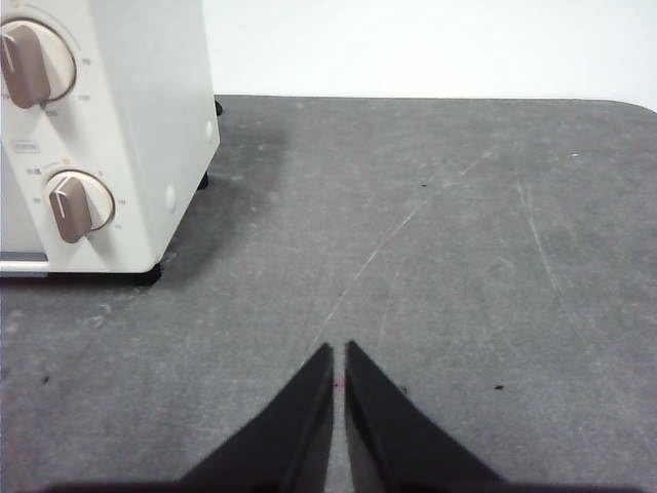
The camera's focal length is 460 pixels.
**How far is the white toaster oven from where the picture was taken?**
0.235 meters

